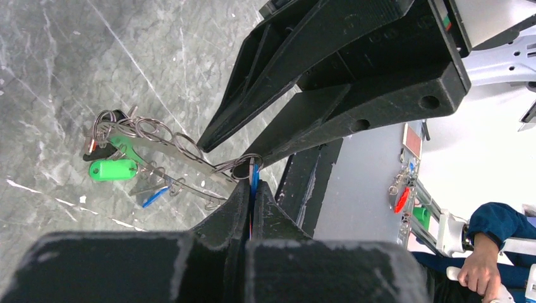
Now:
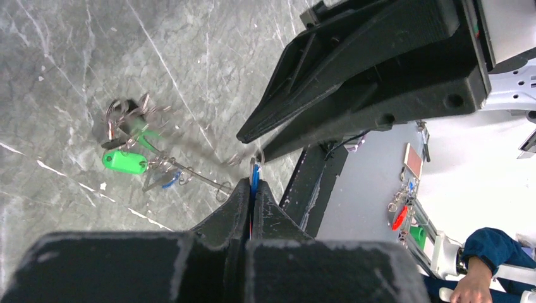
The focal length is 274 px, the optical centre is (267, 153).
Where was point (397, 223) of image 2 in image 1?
[400, 205]
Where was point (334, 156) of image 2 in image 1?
[328, 145]
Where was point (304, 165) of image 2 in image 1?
[297, 156]
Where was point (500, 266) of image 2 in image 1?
[506, 240]
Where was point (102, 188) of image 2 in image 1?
[82, 201]
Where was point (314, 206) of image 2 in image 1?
[311, 197]
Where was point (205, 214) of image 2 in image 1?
[195, 216]
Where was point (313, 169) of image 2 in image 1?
[307, 159]
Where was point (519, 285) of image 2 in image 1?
[527, 257]
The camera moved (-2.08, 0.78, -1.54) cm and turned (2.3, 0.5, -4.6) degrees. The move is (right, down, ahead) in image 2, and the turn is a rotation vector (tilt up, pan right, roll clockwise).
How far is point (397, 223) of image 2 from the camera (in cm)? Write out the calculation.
In image 1: (400, 205)
Lens distortion: small
With the camera's turn undone = (400, 205) rotated by (-2.3, -0.5, 4.6) degrees = (393, 227)
Disparity in x = 393 - 397 = -4 px, too small to triangulate
Estimated depth ~ 81.3 cm
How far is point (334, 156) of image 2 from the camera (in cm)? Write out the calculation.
In image 1: (328, 145)
Lens distortion: small
With the camera's turn undone = (328, 145) rotated by (-2.3, -0.5, 4.6) degrees = (325, 161)
Disparity in x = 325 - 334 = -9 px, too small to triangulate
Estimated depth ~ 59.2 cm
